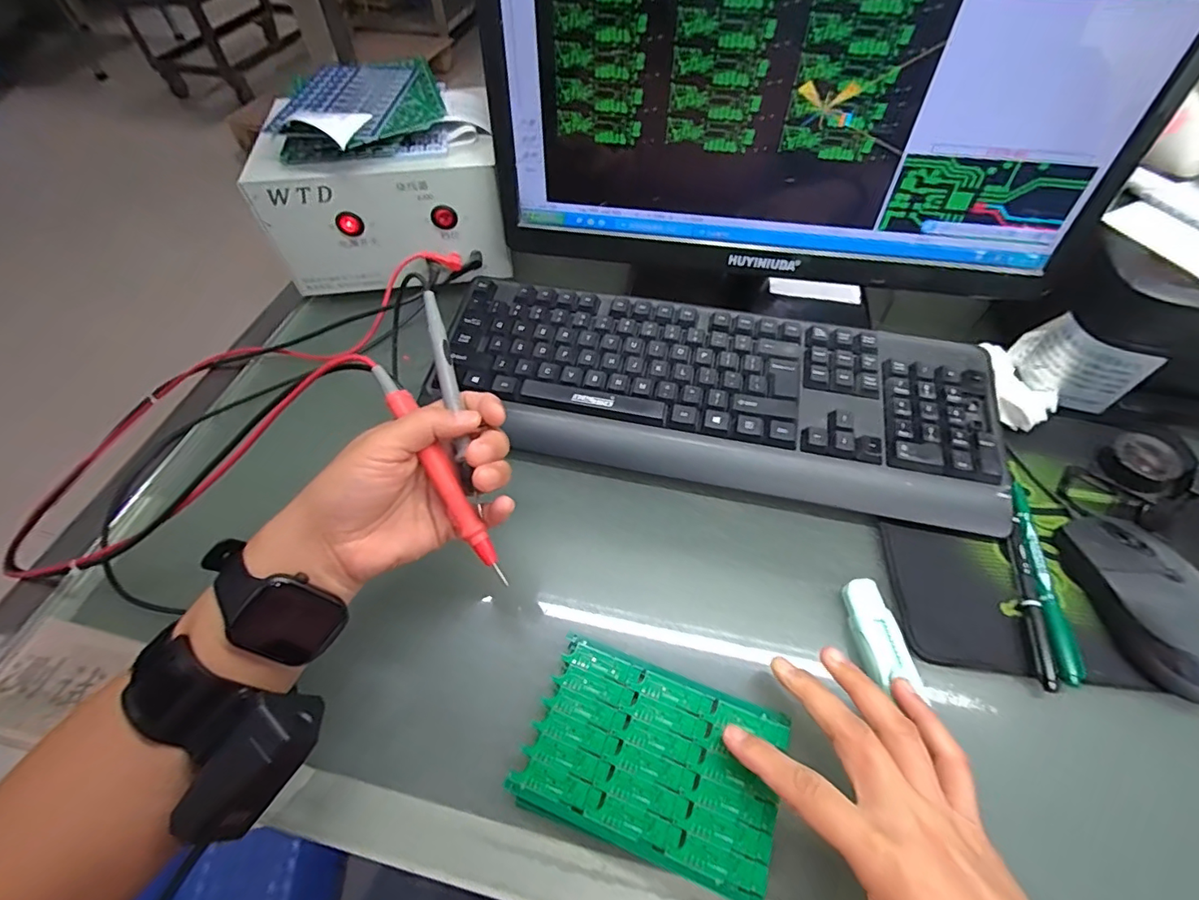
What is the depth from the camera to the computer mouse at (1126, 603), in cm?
32.2
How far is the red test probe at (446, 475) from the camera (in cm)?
29.0
